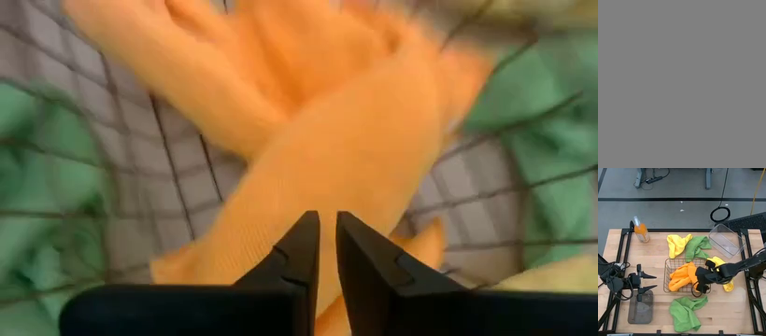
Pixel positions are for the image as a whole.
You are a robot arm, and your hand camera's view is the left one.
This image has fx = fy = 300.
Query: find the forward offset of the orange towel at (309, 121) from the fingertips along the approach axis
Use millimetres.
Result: 46 millimetres
